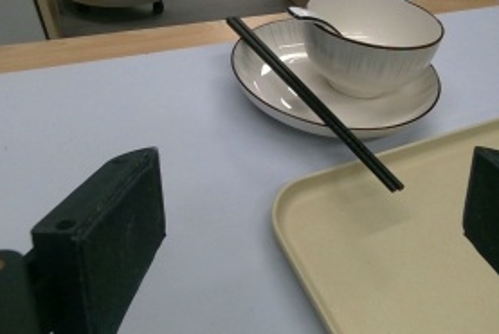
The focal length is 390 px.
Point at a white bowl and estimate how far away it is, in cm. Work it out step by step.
Pixel: (373, 60)
Edge pixels: (305, 36), (432, 54)
Span in the image = sqrt((432 - 305)^2 + (54 - 36)^2) = 128 px
True span: about 9.8 cm
Distance from the camera = focal length * true span / span in the image = 390 * 9.8 / 128 = 29.9 cm
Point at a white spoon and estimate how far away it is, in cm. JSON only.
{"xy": [298, 13], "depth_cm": 27.1}
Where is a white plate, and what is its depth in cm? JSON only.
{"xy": [375, 116], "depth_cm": 32.7}
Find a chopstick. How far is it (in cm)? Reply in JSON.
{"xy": [344, 132], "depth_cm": 26.1}
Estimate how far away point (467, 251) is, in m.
0.24
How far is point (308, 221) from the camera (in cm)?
24.6
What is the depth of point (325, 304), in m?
0.21
